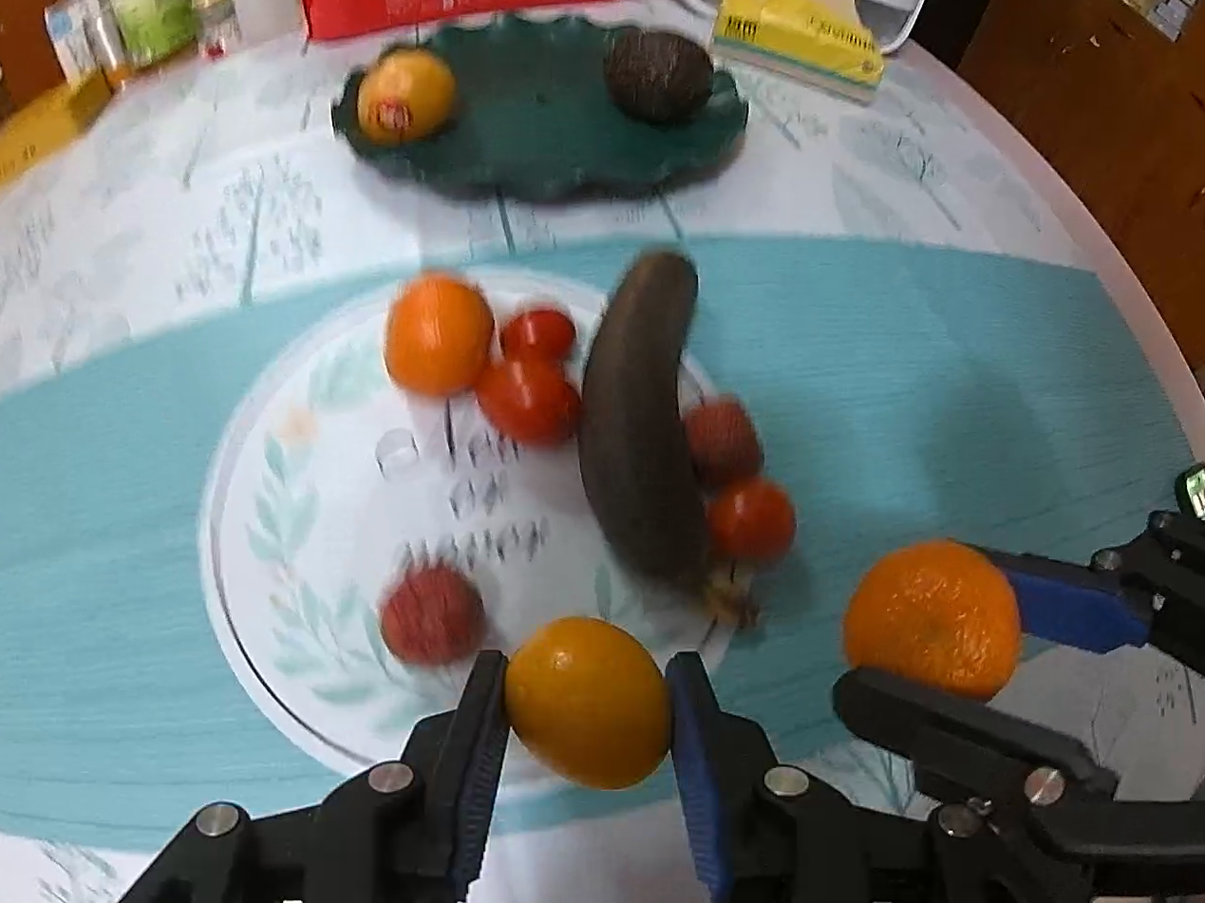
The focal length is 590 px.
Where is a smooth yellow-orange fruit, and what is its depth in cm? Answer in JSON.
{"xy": [587, 701], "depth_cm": 10.3}
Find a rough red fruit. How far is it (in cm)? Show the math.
Position in the image: (723, 441)
Edge pixels: (709, 399), (736, 482)
Size in the image = sqrt((736 - 709)**2 + (482 - 399)**2) = 87 px
Real size ~ 2.9 cm
Distance from the camera = focal length * real size / size in the image = 590 * 2.9 / 87 = 19.7 cm
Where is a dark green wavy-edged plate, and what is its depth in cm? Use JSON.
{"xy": [543, 156], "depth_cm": 26.1}
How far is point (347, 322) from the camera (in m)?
0.222
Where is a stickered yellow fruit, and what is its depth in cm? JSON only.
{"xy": [404, 96], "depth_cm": 23.1}
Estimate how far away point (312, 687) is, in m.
0.170
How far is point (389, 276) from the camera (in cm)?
23.2
